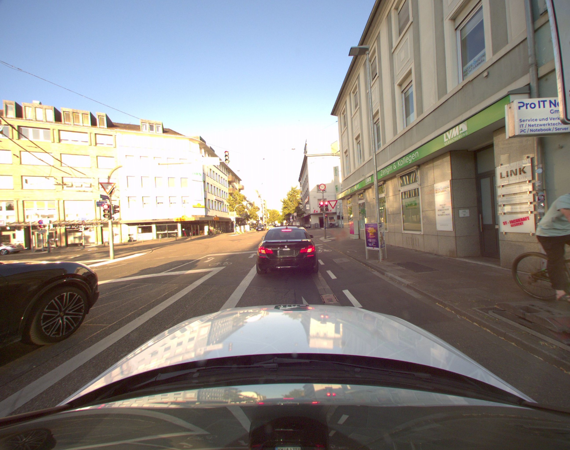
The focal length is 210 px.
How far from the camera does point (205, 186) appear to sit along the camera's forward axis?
127 ft

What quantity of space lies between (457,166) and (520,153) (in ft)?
6.73

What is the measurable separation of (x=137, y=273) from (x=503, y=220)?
10800mm

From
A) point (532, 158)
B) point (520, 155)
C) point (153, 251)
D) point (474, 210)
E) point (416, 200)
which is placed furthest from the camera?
point (153, 251)

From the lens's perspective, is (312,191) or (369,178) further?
(312,191)

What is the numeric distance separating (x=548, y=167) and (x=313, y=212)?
42835 millimetres

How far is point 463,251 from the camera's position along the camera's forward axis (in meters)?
6.51

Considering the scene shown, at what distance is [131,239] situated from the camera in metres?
31.8

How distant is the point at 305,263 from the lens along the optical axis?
228 inches

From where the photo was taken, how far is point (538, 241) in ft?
10.4

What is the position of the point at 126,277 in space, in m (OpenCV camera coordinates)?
(-5.17, 1.70, 6.79)

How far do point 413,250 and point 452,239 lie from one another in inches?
75.2

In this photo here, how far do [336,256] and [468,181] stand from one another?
5061 millimetres

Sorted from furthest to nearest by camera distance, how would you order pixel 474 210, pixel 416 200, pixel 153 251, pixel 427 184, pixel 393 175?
pixel 153 251 > pixel 393 175 > pixel 416 200 > pixel 427 184 > pixel 474 210

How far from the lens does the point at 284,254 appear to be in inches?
234

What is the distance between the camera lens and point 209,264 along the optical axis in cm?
871

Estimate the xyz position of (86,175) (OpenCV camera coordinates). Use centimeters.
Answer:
(-2811, -666, 2968)

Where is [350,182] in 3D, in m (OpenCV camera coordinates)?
(4.85, -3.20, 16.70)

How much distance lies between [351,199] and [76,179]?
36884 mm

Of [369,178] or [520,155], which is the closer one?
[520,155]

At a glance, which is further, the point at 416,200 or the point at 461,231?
the point at 416,200

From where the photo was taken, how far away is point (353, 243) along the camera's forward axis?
12.6 metres

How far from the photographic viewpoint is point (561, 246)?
10.1 feet
